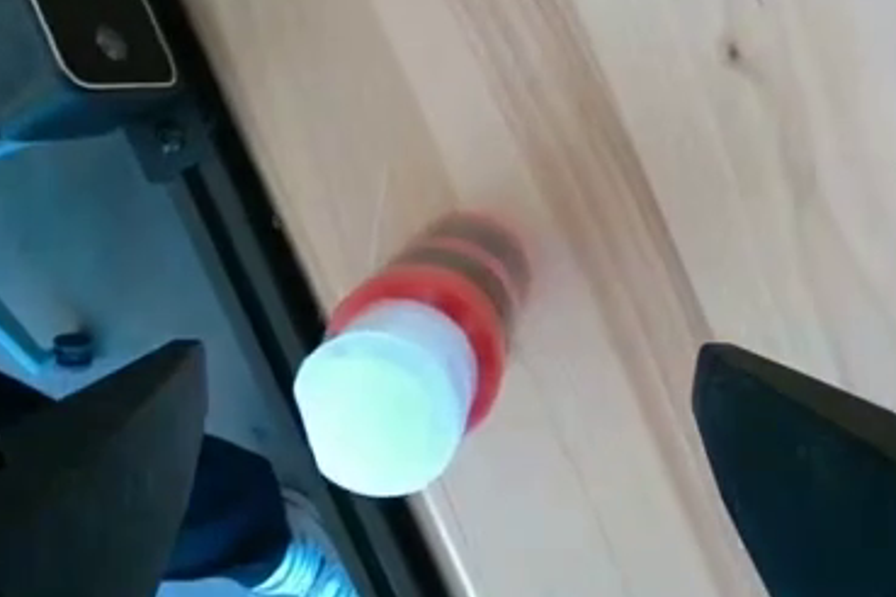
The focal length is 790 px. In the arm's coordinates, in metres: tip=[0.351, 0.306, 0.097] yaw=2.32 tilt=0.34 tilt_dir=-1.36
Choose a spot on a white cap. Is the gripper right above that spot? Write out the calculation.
White cap: at (384, 379)
Where the gripper would land: (504, 303)
Gap right in the image: about -0.013 m
Gap up in the image: about -0.004 m
Image right, in the arm's axes = (cos(yaw), sin(yaw)) = (cos(2.32), sin(2.32)) = (-0.681, 0.732)
Image up, in the arm's axes = (-sin(yaw), cos(yaw)) = (-0.732, -0.681)
Move = gap right * image right + gap up * image up = -0.013 * (-0.681, 0.732) + (-0.004) * (-0.732, -0.681) = (0.012, -0.007) m
Target = tip + move = (0.351, 0.306) + (0.012, -0.007) = (0.363, 0.299) m
Length of the move = sqrt(0.012^2 + (-0.007)^2) = 0.014 m
Lined up (within 0.02 m)? 0.014 < 0.02, so yes
